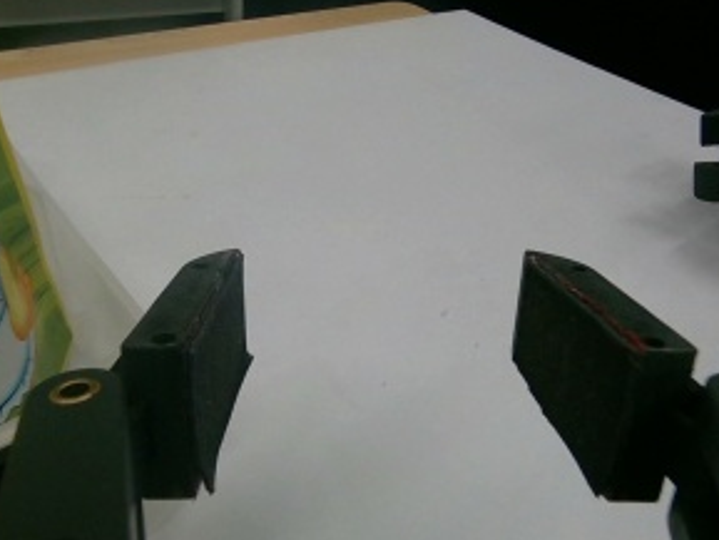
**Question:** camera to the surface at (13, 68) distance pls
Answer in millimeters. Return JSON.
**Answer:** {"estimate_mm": 408}

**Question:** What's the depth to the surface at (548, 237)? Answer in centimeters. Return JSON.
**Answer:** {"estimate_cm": 32.0}

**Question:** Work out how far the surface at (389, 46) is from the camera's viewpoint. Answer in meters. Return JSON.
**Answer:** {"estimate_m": 0.517}

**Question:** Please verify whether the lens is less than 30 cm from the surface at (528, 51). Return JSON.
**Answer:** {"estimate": false}

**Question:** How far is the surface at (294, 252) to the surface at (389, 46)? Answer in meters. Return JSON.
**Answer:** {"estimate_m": 0.323}

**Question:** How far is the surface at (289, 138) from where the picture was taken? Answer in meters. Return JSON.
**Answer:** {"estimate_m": 0.360}

